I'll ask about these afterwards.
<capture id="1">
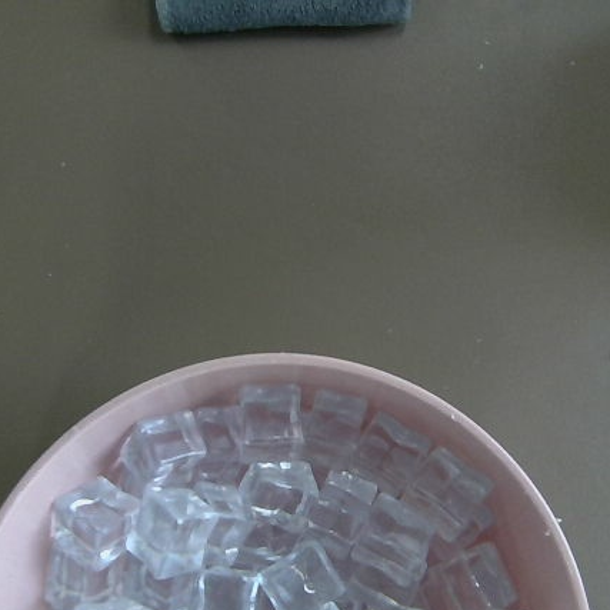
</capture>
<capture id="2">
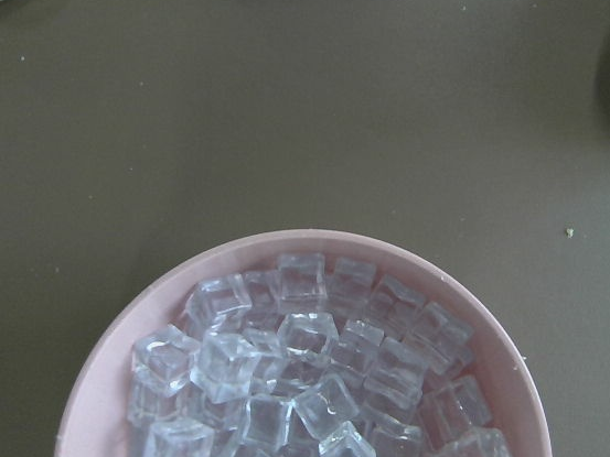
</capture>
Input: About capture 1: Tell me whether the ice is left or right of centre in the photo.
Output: Left
